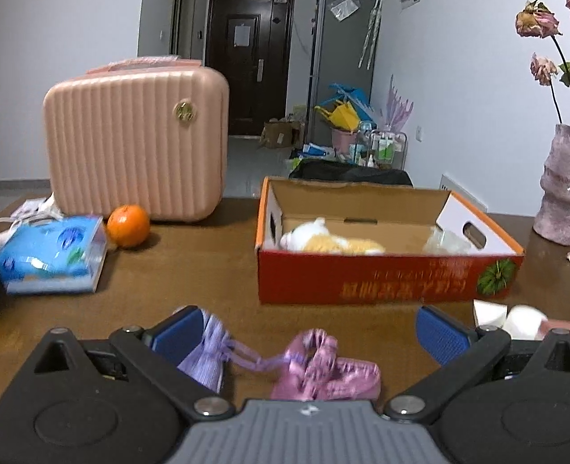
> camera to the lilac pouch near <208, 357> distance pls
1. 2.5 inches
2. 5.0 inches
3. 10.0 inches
3
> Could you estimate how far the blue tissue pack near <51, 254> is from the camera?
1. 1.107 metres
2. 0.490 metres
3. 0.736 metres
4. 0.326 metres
4
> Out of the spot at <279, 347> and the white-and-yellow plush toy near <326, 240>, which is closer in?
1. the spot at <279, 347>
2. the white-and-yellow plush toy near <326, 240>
1
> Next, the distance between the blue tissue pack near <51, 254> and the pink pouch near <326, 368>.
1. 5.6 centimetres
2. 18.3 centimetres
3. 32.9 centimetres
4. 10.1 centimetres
3
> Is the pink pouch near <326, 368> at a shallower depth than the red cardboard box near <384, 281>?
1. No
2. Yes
2
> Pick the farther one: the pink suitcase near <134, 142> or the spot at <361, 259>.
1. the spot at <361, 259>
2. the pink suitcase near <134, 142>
2
